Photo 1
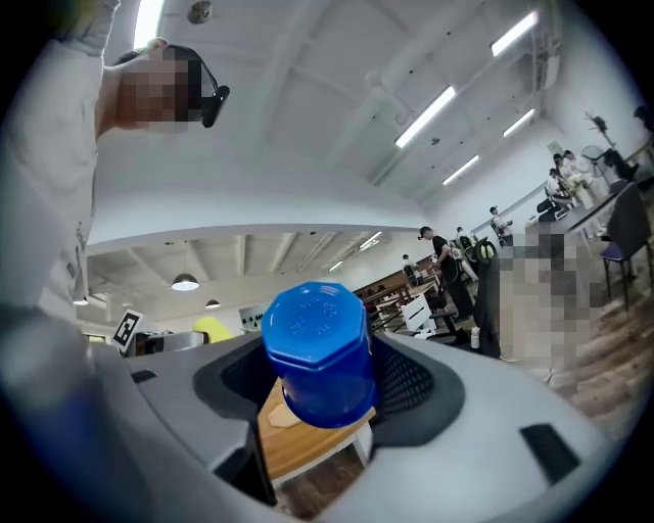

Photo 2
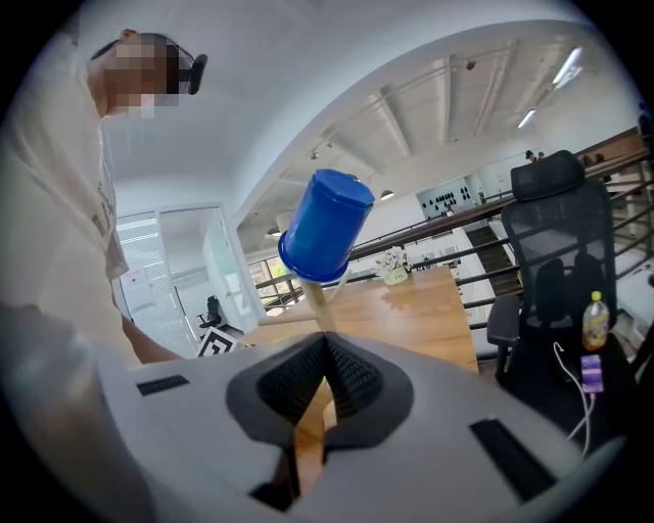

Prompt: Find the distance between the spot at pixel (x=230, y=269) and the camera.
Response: 2.37 m

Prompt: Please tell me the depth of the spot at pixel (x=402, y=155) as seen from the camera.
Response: 5.25 m

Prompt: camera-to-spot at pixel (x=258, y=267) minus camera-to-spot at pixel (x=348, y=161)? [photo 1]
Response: 3.59 m

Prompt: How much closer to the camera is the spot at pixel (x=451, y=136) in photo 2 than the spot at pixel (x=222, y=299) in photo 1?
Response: 2.14 m

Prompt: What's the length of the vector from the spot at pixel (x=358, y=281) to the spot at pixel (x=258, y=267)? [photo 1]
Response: 4.65 m

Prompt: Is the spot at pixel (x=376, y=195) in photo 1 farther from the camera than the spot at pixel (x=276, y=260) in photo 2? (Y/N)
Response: N

